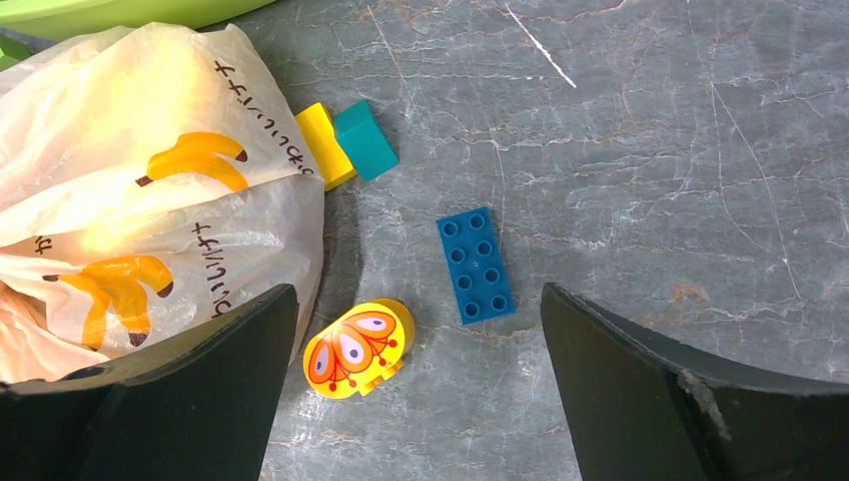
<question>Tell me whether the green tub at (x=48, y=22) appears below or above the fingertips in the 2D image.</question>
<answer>In the 2D image, the green tub at (x=48, y=22) is above the fingertips.</answer>
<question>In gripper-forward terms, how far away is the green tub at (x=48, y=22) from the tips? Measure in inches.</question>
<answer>6.9 in or so.</answer>
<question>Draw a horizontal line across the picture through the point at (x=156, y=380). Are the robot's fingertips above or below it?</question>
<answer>The robot's fingertips appear above the point at (x=156, y=380) in the picture.</answer>
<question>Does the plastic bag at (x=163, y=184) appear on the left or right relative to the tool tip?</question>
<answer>Left!</answer>
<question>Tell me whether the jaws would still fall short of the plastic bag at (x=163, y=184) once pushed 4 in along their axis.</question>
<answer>No</answer>
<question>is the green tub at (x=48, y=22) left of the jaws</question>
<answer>Yes</answer>
